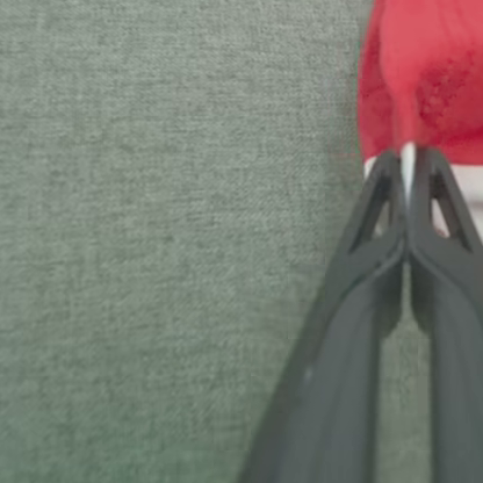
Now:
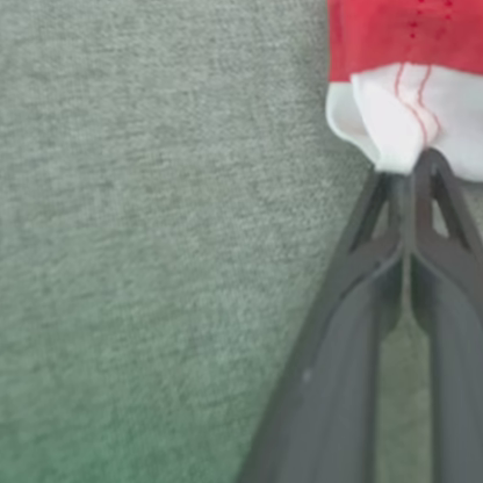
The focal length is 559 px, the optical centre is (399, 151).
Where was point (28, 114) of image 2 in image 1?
[114, 177]
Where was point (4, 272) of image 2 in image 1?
[81, 301]
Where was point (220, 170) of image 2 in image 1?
[257, 235]
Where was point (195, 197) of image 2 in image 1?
[236, 256]
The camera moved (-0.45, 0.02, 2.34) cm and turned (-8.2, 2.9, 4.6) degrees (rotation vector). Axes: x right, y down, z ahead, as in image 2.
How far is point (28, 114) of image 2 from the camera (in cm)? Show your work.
In image 1: (114, 177)
Lens distortion: too large to triangulate
Depth by eye ≈ 9.6 cm
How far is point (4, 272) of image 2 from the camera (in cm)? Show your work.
In image 1: (81, 301)
Lens distortion: too large to triangulate
Depth by eye ≈ 8.6 cm
